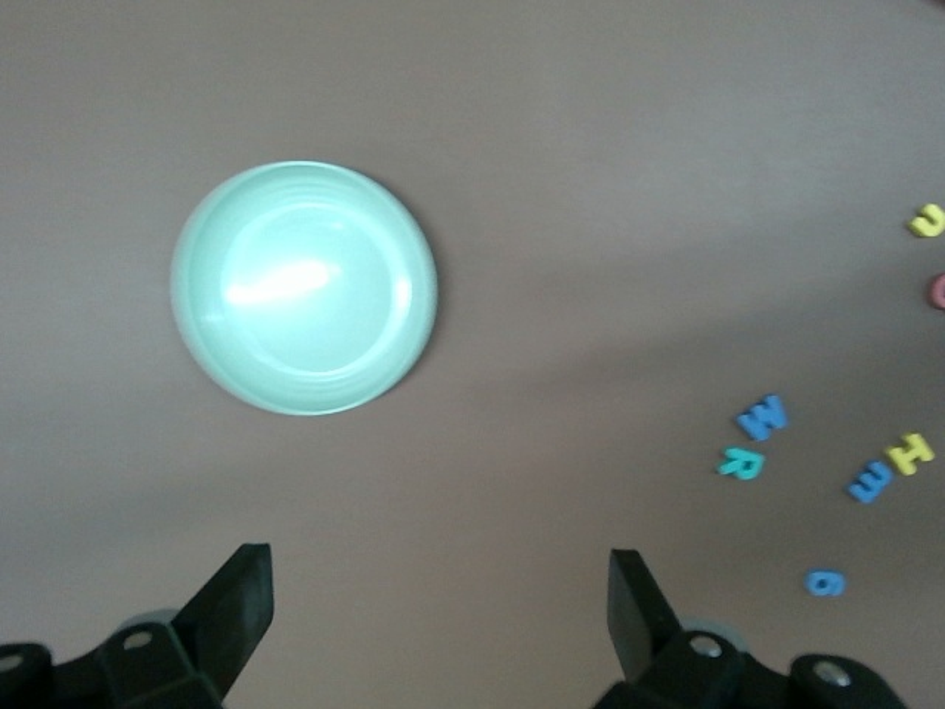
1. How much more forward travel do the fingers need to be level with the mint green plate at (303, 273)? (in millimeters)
Approx. 315 millimeters.
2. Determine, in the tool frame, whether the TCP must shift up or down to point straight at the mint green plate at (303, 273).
It's up in the gripper's frame.
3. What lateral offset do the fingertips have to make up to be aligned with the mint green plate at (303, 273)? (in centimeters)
It comes to 13.3 centimeters left.
